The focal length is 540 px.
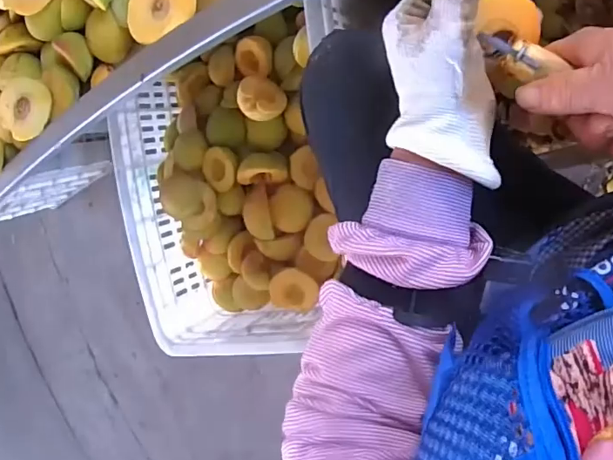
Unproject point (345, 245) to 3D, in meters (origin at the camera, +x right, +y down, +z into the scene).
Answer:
(0.023, 0.009, 0.306)

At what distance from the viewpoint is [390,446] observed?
276 mm

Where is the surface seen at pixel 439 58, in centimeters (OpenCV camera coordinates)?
(6.5, -8.9, 26.1)

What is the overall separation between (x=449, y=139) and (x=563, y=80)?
6.9cm

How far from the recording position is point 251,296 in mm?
781

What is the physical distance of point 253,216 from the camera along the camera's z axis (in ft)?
2.371

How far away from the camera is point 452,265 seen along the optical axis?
0.930ft

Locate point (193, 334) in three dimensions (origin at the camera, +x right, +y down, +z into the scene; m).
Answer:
(-0.176, 0.150, 0.779)

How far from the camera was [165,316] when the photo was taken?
764mm

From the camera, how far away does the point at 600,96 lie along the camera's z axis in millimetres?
231

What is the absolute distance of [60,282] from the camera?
4.477ft

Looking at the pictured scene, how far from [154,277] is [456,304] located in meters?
0.561

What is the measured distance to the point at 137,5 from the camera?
17.05 inches

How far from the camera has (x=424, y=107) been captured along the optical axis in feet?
0.918
